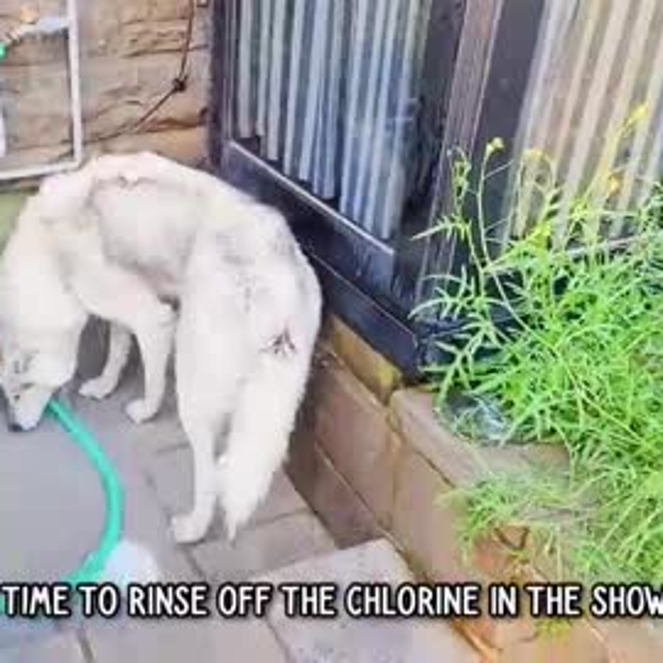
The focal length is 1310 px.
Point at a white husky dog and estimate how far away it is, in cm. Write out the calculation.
Location: (165, 300)
Edges: (33, 197), (288, 438)
Size in pixels = √((288 − 33)² + (438 − 197)²) = 351 px
Actual size ≈ 64.0 cm
Depth = focal length × actual size ÷ size in pixels = 1310 × 64.0 ÷ 351 = 238.9 cm
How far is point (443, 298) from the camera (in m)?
2.130
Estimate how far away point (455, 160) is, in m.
2.079
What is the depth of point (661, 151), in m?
2.225
